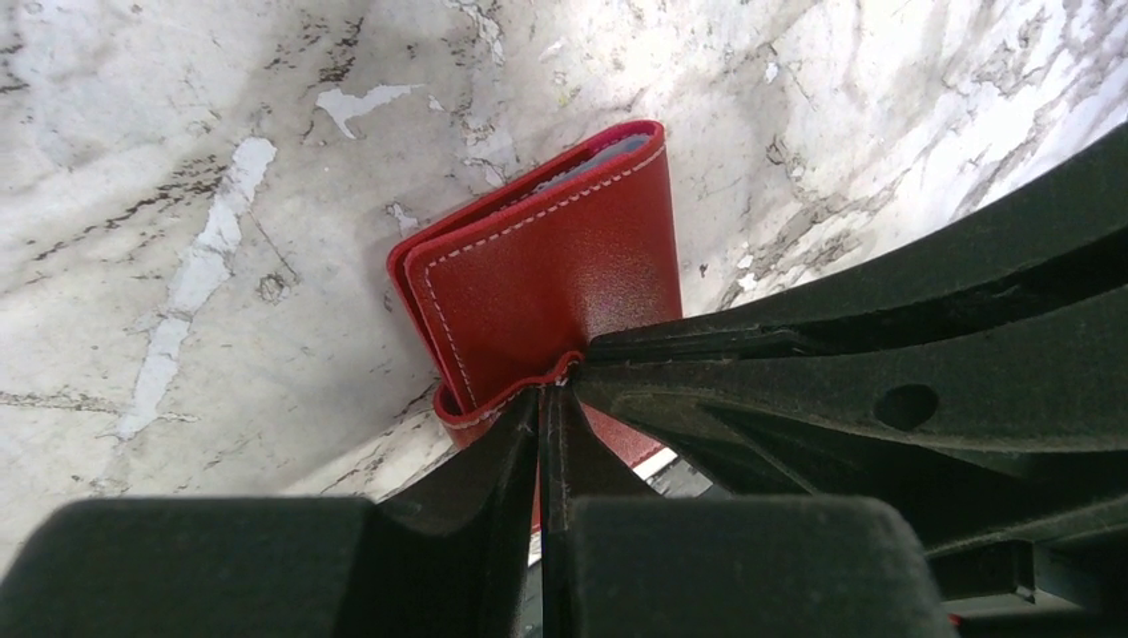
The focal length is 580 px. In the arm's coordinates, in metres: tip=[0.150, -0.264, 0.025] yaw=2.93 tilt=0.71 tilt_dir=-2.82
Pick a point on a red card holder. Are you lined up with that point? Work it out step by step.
Red card holder: at (542, 271)
Where the gripper would land if lowered vertically: (500, 362)
Offset right in the picture ≈ 0.002 m
Offset up in the picture ≈ 0.034 m
Picture right, in the arm's axes = (cos(yaw), sin(yaw)) = (cos(2.93), sin(2.93)) = (-0.978, 0.210)
Picture up, in the arm's axes = (-sin(yaw), cos(yaw)) = (-0.210, -0.978)
Move = offset right × picture right + offset up × picture up = 0.002 × (-0.978, 0.210) + 0.034 × (-0.210, -0.978) = (-0.009, -0.033) m
Goal = tip + move = (0.150, -0.264) + (-0.009, -0.033) = (0.141, -0.297) m
Distance to move = √((-0.009)² + (-0.033)²) = 0.034 m
Lined up (within 0.02 m)? 0.034 ≥ 0.02, so no
